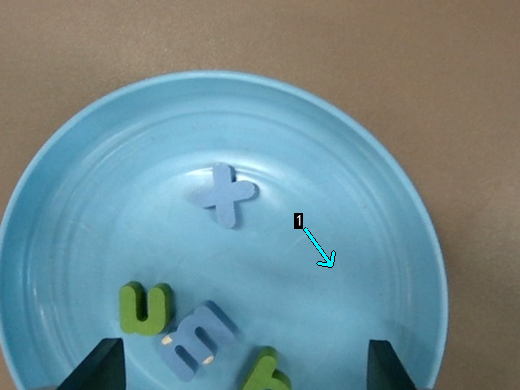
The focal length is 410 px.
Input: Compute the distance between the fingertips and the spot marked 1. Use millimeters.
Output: 59 millimeters
